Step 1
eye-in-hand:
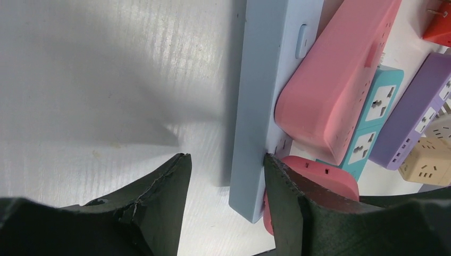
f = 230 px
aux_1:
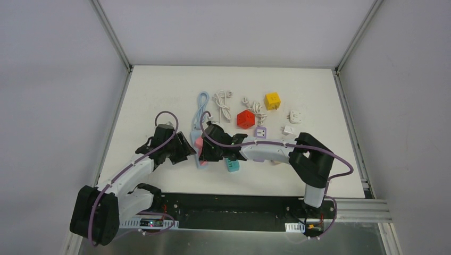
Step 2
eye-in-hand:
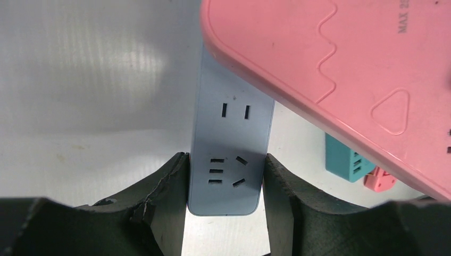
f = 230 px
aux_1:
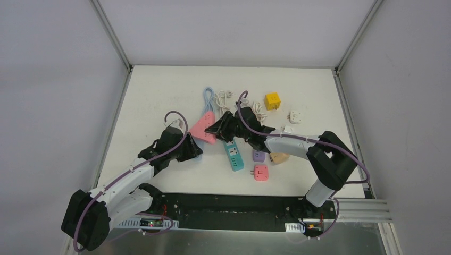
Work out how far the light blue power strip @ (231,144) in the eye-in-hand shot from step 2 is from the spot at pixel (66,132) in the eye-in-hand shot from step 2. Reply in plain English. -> About 0.098 meters apart.
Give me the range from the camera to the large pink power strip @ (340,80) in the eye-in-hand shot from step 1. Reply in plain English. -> Depth: 0.133 meters.
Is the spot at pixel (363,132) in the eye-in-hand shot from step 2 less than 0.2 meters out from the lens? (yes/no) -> yes
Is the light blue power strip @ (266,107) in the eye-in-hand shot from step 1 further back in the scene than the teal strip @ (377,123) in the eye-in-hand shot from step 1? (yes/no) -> no
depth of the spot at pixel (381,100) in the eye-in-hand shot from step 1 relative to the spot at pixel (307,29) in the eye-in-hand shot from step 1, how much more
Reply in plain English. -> The spot at pixel (381,100) in the eye-in-hand shot from step 1 is farther by 0.087 meters.
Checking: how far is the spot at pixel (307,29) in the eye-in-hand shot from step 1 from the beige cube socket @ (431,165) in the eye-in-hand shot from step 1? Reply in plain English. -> Roughly 0.350 meters in a straight line.
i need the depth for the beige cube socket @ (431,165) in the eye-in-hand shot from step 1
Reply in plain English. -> Its depth is about 0.348 meters.
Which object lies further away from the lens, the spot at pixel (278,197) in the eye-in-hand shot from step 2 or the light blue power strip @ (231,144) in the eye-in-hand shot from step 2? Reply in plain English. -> Probably the light blue power strip @ (231,144) in the eye-in-hand shot from step 2.
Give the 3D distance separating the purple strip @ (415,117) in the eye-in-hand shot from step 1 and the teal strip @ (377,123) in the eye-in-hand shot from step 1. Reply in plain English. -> Roughly 0.115 meters.
